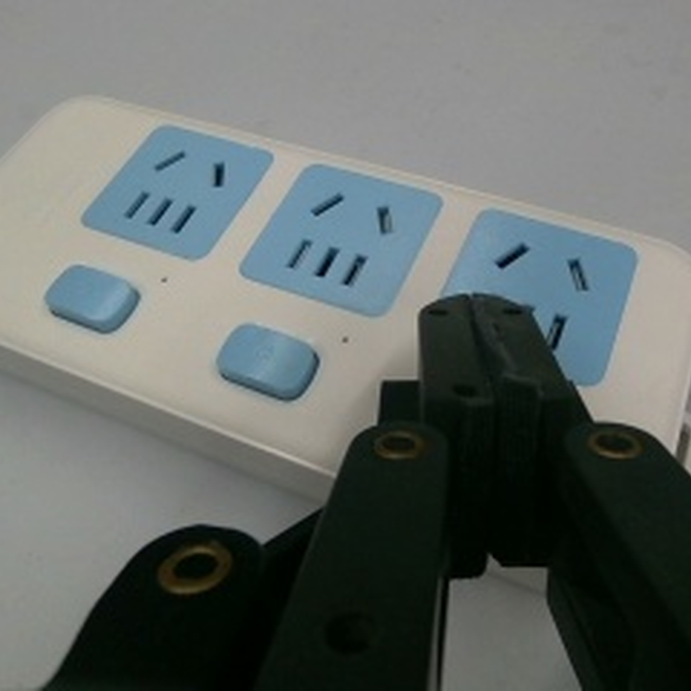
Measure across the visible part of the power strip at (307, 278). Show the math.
True span ≈ 7.3 cm
Endpoints: (257, 473), (339, 158)
Span in the image = √((339 − 257)² + (473 − 158)²) = 325 px
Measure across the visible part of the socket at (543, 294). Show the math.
True span ≈ 3.4 cm
Endpoints: (457, 266), (621, 320)
Span in the image = √((621 − 457)² + (320 − 266)²) = 173 px
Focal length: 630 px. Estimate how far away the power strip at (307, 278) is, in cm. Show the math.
Distance from the camera = focal length × true span ÷ span in the image = 630 × 7.3 ÷ 325 = 14.2 cm
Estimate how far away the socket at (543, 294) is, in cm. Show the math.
Distance from the camera = focal length × true span ÷ span in the image = 630 × 3.4 ÷ 173 = 12.4 cm
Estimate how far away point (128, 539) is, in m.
0.133
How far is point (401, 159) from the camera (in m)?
0.180
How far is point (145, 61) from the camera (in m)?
0.211
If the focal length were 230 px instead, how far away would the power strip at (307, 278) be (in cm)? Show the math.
Distance from the camera = focal length × true span ÷ span in the image = 230 × 7.3 ÷ 325 = 5.2 cm
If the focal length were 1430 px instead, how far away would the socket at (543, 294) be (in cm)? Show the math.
Distance from the camera = focal length × true span ÷ span in the image = 1430 × 3.4 ÷ 173 = 28.1 cm
